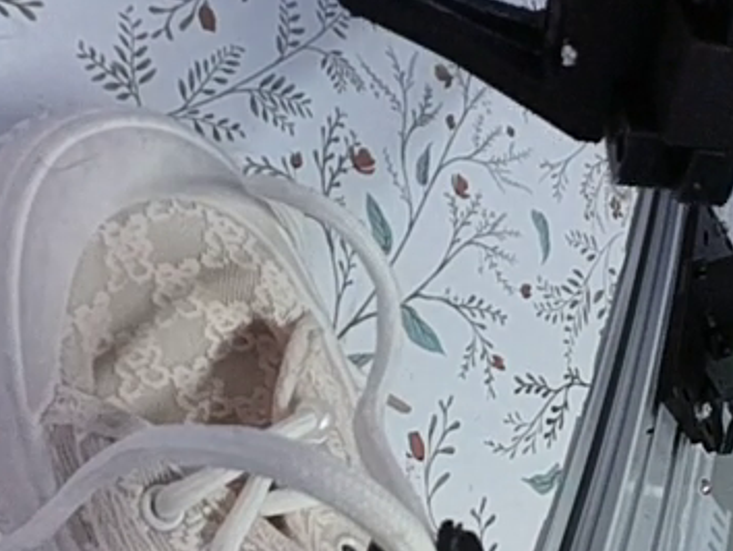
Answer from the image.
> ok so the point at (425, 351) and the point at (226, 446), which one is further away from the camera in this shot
the point at (425, 351)
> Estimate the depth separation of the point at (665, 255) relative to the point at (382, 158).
15.1 centimetres
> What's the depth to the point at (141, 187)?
14.4 centimetres
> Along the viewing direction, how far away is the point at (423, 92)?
30.6 centimetres
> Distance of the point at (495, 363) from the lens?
28.7 centimetres
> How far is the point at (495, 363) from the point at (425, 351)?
4.1 centimetres
